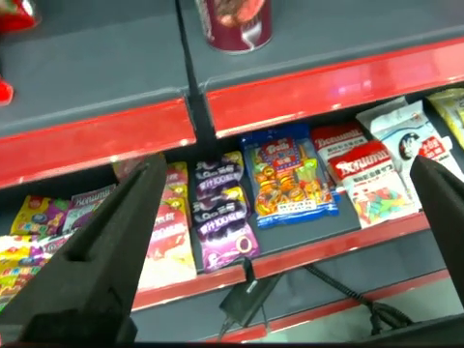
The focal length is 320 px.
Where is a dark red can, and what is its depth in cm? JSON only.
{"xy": [236, 19], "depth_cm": 26.6}
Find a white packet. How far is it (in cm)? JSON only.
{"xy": [404, 130], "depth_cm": 70.3}
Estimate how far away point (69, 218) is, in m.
0.673
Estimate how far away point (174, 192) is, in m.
0.672
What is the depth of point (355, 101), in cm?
29.2
